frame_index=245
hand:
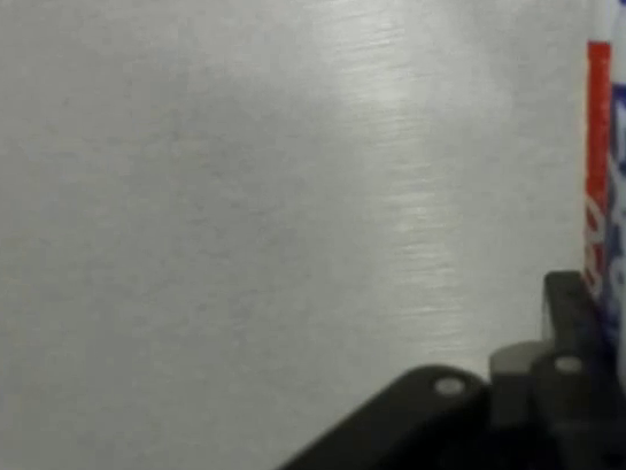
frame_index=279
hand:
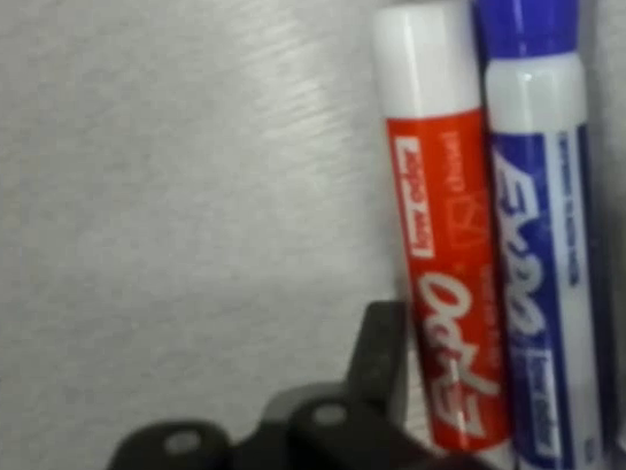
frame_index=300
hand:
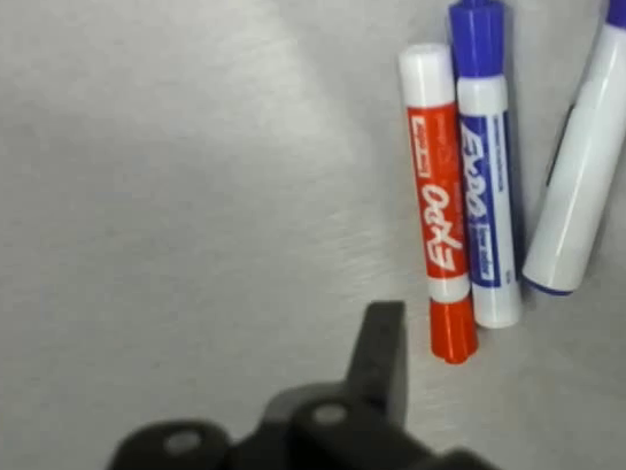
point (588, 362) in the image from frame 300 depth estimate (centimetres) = 32.4
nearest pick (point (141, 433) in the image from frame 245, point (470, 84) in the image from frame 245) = point (470, 84) in the image from frame 245
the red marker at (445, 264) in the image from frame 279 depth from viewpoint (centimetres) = 14.5
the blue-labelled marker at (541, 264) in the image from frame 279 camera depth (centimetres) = 14.1
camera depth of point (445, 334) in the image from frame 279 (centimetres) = 15.0
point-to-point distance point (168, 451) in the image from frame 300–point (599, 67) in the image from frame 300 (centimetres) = 20.7
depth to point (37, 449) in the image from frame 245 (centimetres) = 35.4
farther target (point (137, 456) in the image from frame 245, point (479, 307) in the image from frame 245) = point (137, 456) in the image from frame 245
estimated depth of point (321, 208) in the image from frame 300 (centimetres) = 32.5
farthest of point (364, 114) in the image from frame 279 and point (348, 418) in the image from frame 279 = point (364, 114) in the image from frame 279
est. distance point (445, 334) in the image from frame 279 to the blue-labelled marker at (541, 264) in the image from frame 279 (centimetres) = 2.2
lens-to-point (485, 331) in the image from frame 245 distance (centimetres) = 26.6
